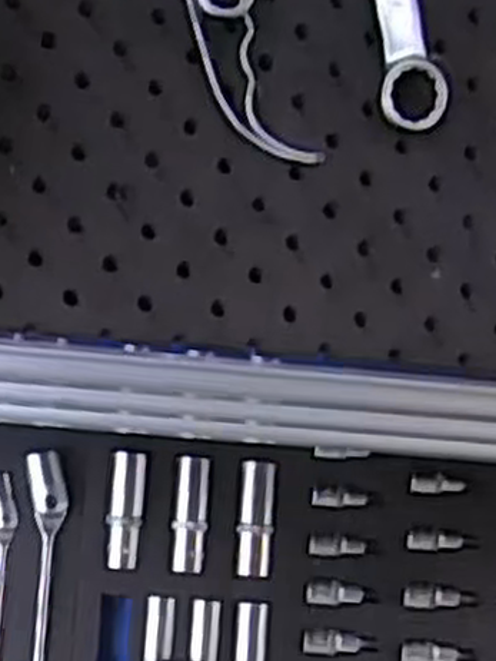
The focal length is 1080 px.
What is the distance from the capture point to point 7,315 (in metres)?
0.33

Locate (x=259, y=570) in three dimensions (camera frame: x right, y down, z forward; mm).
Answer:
(8, 163, 718)

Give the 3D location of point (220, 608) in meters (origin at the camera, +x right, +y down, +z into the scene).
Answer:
(-0.018, 0.187, 0.708)

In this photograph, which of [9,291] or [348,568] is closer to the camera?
[9,291]

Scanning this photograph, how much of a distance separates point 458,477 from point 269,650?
0.18 metres

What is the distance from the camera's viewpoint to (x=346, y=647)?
0.71 metres

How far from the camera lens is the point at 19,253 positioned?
1.084ft

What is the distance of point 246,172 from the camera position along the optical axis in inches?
13.67

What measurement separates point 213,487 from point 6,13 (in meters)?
0.44

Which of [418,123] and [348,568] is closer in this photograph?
[418,123]

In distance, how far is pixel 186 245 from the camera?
0.34 metres

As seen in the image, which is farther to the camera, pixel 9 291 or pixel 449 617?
pixel 449 617

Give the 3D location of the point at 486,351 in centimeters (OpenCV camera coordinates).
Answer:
(7.5, 0.8, 34.9)

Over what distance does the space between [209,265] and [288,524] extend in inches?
16.38

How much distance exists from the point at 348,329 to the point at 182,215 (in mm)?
63

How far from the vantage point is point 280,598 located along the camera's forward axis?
0.71 m

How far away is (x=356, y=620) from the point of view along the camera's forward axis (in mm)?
721

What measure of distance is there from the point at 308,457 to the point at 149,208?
0.42 metres

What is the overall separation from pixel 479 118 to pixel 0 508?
0.44 metres

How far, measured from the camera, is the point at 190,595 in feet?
2.32

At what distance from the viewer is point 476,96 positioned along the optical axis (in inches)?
14.41
